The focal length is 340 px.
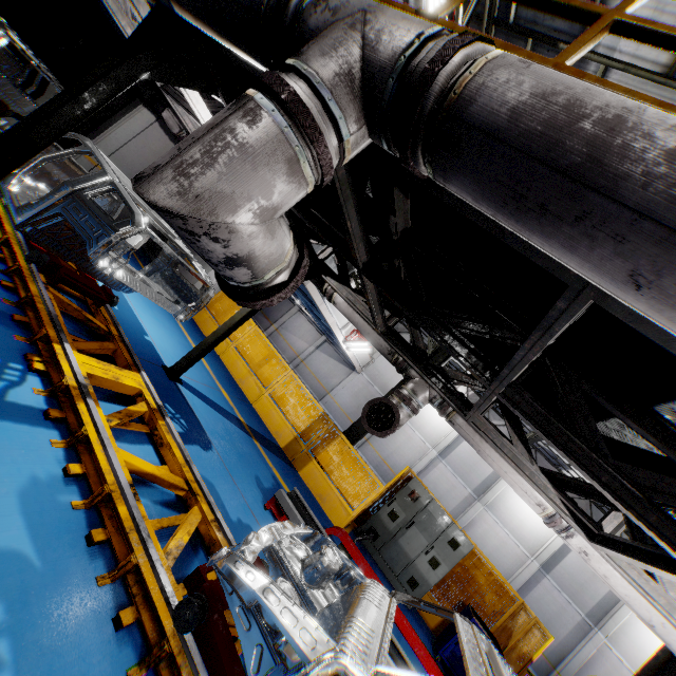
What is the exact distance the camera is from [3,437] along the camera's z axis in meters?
2.73

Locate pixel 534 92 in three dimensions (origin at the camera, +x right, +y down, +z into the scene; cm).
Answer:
(64, -80, 110)

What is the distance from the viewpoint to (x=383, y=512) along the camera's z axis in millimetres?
9094

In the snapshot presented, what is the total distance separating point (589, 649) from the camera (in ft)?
58.5

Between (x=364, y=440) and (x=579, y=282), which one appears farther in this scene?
(x=364, y=440)

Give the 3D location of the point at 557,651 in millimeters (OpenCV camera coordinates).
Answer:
(11824, 16895, 18234)

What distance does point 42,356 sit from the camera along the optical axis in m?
3.70

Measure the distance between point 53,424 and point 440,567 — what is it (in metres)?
8.83

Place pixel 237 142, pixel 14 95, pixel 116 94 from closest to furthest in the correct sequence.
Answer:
pixel 237 142 → pixel 116 94 → pixel 14 95

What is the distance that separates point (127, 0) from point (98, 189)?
227cm

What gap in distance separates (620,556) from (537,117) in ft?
15.0

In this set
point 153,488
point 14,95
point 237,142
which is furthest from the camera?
point 14,95

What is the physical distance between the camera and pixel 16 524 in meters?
2.36

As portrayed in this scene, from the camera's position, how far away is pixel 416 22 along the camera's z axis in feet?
4.52

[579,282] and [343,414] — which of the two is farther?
[343,414]

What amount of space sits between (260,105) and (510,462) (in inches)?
198

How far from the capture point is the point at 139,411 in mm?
4312

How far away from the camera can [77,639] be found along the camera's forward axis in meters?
2.17

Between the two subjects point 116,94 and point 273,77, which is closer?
point 273,77

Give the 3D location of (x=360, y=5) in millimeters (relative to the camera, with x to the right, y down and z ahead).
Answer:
(101, -1473, 1499)

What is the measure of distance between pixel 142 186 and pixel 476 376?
3.06 meters

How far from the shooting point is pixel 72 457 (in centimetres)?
315

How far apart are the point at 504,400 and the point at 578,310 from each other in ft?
5.96
